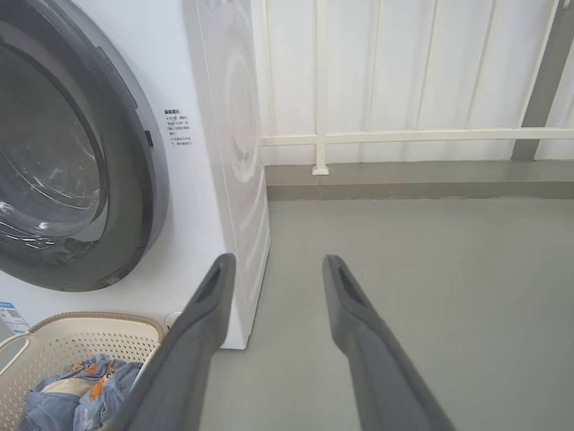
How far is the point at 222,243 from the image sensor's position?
0.449 m

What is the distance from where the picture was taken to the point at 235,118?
0.502 meters

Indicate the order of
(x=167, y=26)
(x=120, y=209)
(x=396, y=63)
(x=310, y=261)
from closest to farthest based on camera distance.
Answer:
(x=167, y=26)
(x=120, y=209)
(x=310, y=261)
(x=396, y=63)

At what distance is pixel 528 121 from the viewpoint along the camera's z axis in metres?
1.067

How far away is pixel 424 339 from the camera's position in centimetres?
60.0

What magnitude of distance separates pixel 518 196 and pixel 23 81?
4.533 ft

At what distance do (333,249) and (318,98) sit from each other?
55.5 centimetres

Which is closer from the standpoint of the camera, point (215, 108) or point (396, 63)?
point (215, 108)

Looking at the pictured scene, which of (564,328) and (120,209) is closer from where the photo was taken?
(120,209)

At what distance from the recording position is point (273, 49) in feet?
3.327

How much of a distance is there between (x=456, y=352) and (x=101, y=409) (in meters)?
0.616

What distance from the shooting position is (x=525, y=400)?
1.572 ft

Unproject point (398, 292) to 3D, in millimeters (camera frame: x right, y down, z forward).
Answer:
(267, 186, 721)

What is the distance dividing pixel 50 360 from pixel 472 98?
1432 millimetres

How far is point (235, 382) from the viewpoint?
0.539 meters

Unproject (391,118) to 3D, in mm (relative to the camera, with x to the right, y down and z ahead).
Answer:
(394, -364, 1125)

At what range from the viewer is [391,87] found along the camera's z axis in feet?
3.512

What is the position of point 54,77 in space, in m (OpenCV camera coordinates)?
(-0.275, -0.164, 0.321)

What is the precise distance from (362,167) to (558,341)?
839 mm

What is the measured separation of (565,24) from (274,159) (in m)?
1.054

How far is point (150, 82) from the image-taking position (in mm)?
341

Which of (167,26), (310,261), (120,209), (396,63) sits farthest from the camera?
(396,63)

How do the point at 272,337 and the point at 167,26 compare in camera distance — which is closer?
the point at 167,26
